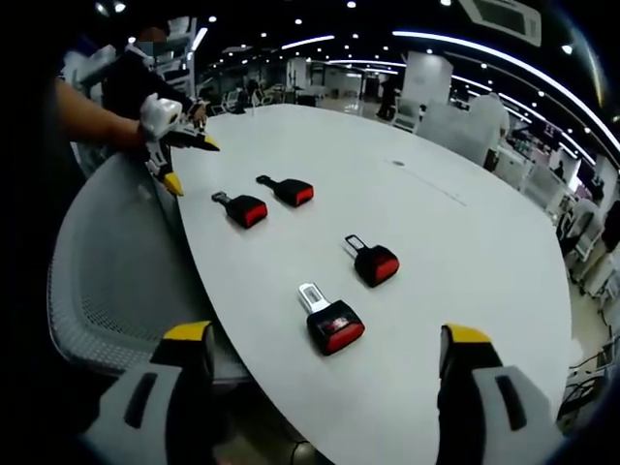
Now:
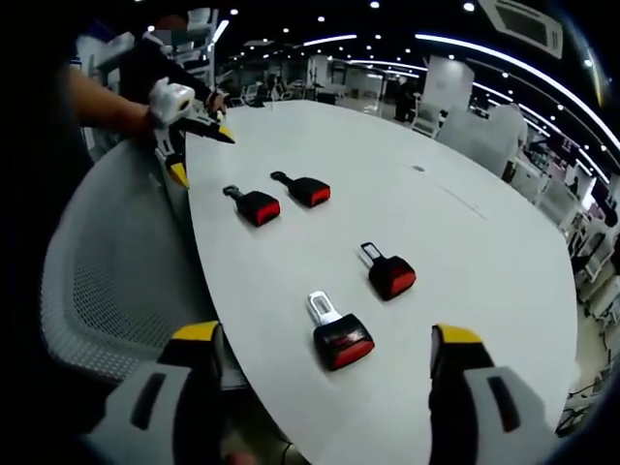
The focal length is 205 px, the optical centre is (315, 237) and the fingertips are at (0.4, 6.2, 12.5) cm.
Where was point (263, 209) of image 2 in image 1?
[251, 212]
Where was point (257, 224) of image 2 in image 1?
[246, 226]
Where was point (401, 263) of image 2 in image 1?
[384, 251]
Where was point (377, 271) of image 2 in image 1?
[361, 261]
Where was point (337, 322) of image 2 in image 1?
[327, 308]
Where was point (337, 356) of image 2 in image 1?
[330, 341]
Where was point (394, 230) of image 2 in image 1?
[377, 223]
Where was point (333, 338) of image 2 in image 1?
[325, 324]
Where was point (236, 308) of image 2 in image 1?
[232, 305]
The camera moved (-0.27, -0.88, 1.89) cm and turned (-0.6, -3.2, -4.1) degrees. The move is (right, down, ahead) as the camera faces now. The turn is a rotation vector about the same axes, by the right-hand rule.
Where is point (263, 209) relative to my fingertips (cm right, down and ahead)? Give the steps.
In image 1: (251, 212)
Lens distortion: small
Without the rotation = (251, 212) rotated by (0.6, 3.2, 4.1) degrees = (265, 206)
Parallax in y = 206 - 209 = -3 px, too small to triangulate
Depth ≈ 30.4 cm
Right of the camera ≈ -8.0 cm
Down from the camera ≈ -4.2 cm
Offset = (right, down, depth) - fingertips = (-8.0, -4.2, 30.4) - (0.4, 6.2, 12.5) = (-8.4, -10.4, 17.9) cm
Would closing now pinch that exact spot? no
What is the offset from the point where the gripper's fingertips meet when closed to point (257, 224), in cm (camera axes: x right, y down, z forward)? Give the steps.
In image 1: (246, 226)
Lens distortion: small
Without the rotation = (246, 226) rotated by (0.6, 3.2, 4.1) degrees = (259, 220)
Parallax in y = 220 - 224 = -4 px, too small to triangulate
Depth ≈ 31.1 cm
Right of the camera ≈ -9.1 cm
Down from the camera ≈ -2.0 cm
Offset = (right, down, depth) - fingertips = (-9.1, -2.0, 31.1) - (0.4, 6.2, 12.5) = (-9.5, -8.2, 18.6) cm
Would closing now pinch that exact spot? no
